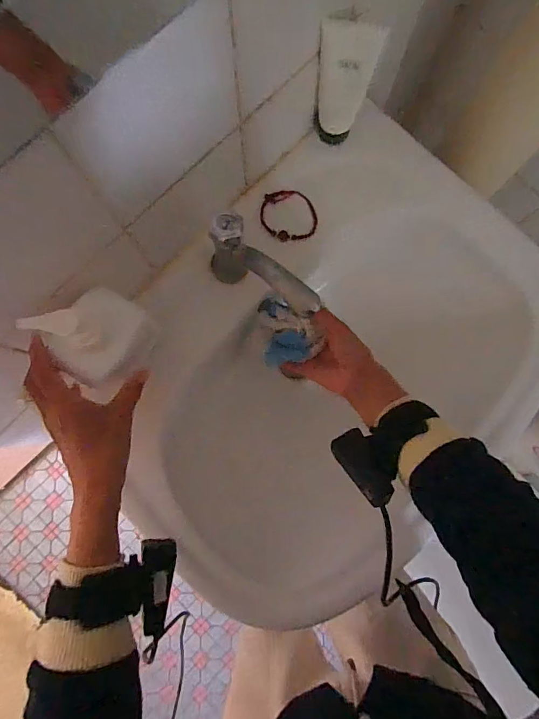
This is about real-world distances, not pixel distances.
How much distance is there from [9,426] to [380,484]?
1.511 ft

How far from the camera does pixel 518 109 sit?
625 mm

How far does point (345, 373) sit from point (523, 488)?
0.626 ft

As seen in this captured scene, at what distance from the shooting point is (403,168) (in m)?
0.506

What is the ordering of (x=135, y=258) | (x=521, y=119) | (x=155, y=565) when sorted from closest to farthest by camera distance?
(x=155, y=565) < (x=135, y=258) < (x=521, y=119)

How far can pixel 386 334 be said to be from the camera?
0.523 meters

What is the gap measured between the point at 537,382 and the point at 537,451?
45.3 cm

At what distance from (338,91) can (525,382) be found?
37.9 centimetres

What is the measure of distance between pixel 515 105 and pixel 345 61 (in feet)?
1.215

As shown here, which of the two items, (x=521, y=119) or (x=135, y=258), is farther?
(x=521, y=119)

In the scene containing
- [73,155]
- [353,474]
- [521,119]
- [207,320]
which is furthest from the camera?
[521,119]

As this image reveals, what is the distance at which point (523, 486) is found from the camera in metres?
0.323

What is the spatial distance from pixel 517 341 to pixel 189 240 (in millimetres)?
400

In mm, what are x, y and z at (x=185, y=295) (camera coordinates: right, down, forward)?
(-101, -77, 508)

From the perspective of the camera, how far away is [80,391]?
0.354 metres

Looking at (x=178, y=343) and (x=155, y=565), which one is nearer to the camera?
(x=155, y=565)

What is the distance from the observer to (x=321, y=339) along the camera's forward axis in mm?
483

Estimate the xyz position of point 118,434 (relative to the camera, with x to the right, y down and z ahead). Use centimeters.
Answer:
(-13.1, 6.5, 36.8)

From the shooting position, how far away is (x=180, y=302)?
1.666ft

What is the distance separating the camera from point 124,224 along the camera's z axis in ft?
1.286

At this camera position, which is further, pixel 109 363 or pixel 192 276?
pixel 192 276

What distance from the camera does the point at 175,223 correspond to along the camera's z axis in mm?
479

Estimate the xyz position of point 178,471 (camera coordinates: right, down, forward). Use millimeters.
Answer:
(-106, 129, 488)
